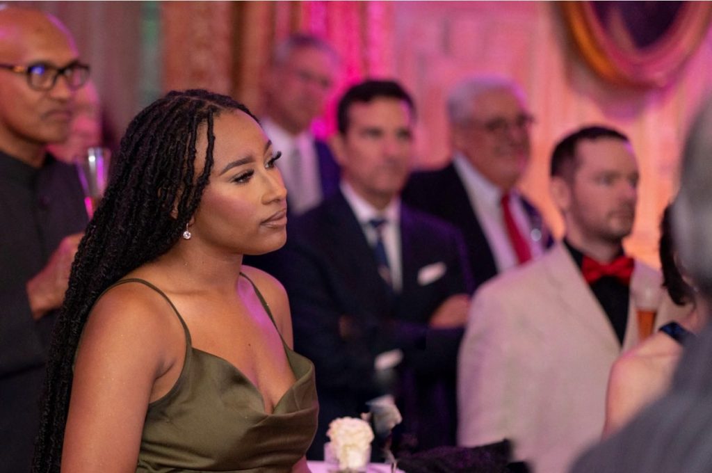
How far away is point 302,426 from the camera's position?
15.3ft

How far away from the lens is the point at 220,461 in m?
4.37

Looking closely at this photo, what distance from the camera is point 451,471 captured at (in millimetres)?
4846

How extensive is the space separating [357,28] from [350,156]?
14.4 feet

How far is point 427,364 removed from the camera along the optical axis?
7754mm

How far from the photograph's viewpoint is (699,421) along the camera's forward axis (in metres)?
2.05

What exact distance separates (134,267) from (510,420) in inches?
102

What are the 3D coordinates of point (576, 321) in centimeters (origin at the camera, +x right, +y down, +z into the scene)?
(77, 30, 709)

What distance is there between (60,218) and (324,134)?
5.76m

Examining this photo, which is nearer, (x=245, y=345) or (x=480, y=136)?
(x=245, y=345)

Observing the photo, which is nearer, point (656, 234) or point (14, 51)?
point (14, 51)

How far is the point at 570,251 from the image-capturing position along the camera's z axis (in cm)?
742

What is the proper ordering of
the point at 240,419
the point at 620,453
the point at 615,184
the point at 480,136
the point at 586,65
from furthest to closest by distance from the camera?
the point at 586,65 > the point at 480,136 > the point at 615,184 > the point at 240,419 > the point at 620,453

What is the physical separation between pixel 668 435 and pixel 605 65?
11531 mm

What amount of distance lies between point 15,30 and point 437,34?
7.16m

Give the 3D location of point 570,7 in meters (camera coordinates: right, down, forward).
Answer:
(1.40, -1.49, 13.22)

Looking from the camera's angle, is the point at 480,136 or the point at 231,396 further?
the point at 480,136

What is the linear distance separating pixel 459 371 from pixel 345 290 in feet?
1.78

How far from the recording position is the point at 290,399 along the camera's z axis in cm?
468

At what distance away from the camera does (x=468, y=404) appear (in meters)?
7.23

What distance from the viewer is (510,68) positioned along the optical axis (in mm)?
13651

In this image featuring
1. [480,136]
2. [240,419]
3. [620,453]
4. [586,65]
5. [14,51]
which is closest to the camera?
[620,453]

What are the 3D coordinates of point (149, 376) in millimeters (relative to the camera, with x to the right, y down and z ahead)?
(-428, 290, 4197)
